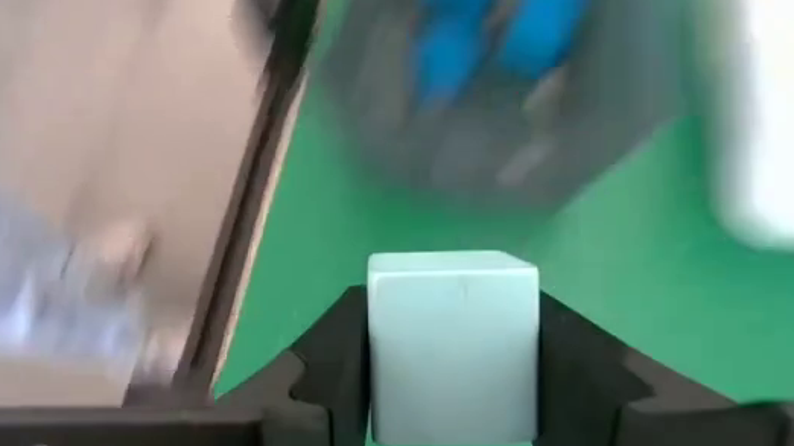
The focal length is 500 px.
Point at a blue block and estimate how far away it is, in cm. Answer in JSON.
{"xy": [542, 28], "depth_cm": 25.7}
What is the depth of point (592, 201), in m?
0.242
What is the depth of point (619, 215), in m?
0.239
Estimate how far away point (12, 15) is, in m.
1.337
